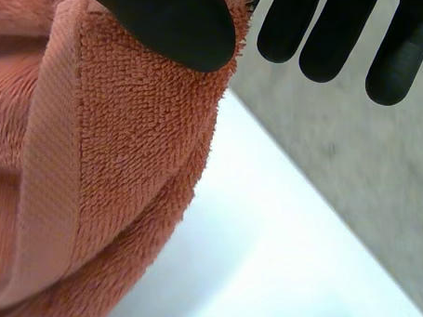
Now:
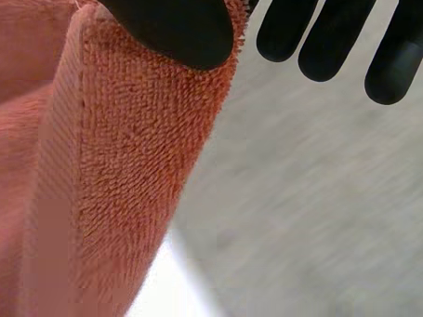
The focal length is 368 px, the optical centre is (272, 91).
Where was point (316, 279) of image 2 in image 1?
[422, 175]
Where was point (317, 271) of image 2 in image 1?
[422, 168]
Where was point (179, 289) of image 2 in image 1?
[300, 193]
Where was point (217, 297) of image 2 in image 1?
[331, 196]
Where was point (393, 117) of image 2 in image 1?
out of view
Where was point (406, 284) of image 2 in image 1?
out of view
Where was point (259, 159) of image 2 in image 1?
[355, 73]
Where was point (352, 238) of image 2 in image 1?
out of view
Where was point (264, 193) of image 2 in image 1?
[363, 105]
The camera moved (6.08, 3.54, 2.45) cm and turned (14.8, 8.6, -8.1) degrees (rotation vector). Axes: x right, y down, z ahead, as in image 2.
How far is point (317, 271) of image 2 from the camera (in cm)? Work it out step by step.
Match in image 1: (422, 168)
Lens distortion: small
Corrected for the turn = (422, 168) rotated by (-14.8, -8.6, 8.1) degrees = (353, 287)
Parallax in x = 353 - 317 = 36 px
Pixels from centre = 353 - 272 = 81 px
Depth = (focal length * move right - pixels from centre * move ahead) / parallax = (368 * 6.08 - 81 * 2.45) / 36 = (2237.44 - 198.45) / 36 = 2038.99 / 36 = 56.6 cm
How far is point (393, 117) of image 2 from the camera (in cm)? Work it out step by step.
Match in image 1: out of view, so can't triangulate
Depth ~ 58.0 cm
